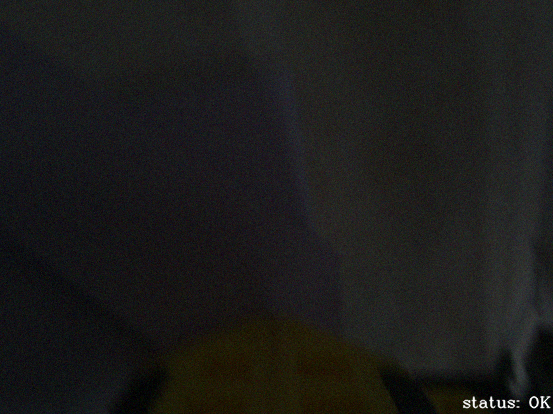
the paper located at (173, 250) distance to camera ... 7.4cm
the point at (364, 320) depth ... 15.2cm
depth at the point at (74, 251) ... 6.3cm
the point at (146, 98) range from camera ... 7.2cm
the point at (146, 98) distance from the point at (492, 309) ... 37.6cm
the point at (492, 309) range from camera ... 33.1cm
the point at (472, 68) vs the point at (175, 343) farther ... The point at (472, 68)
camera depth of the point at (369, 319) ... 15.5cm
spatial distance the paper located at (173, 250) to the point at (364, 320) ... 10.8cm
